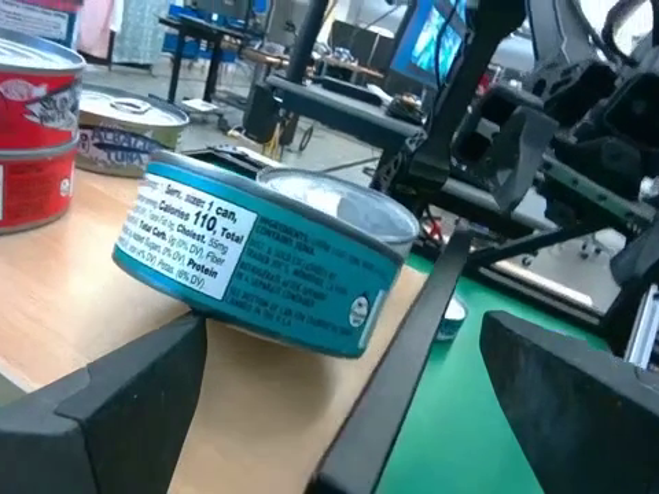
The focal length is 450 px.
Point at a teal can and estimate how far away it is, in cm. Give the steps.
Location: (276, 254)
Edges: (228, 322), (283, 196)
Apparent size = sqrt((283 - 228)**2 + (322 - 196)**2) = 137 px
Real size ~ 3.4 cm
Depth = focal length * real size / apparent size = 450 * 3.4 / 137 = 11.2 cm
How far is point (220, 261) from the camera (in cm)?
10.9
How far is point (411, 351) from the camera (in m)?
0.120
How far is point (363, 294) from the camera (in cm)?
12.3
